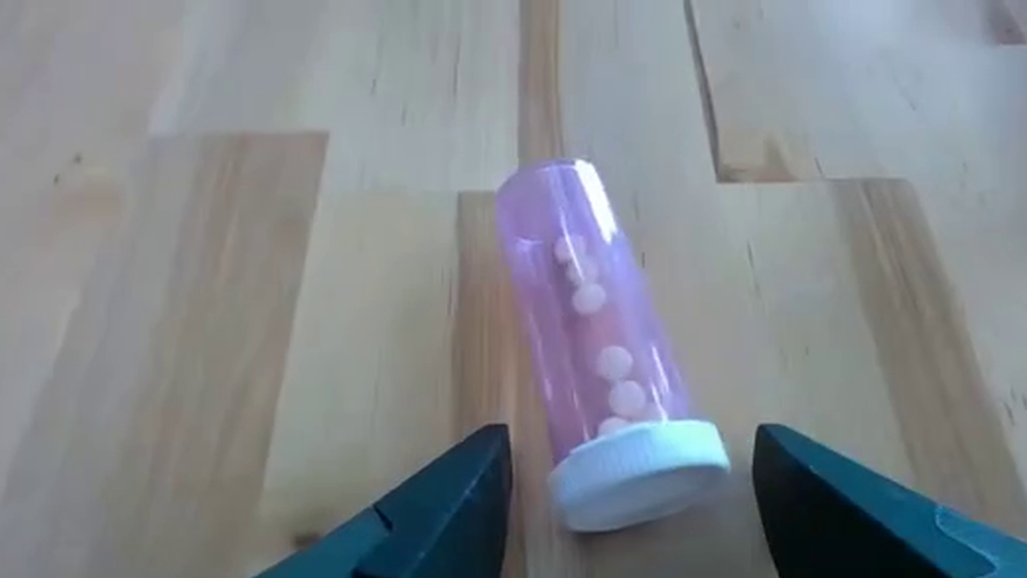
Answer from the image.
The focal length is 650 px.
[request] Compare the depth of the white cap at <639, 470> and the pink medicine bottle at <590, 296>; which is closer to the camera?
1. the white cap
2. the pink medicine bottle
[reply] 1.
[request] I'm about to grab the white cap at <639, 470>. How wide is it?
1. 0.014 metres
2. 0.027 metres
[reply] 2.
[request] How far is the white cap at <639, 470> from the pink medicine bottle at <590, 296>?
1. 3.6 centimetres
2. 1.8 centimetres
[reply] 1.
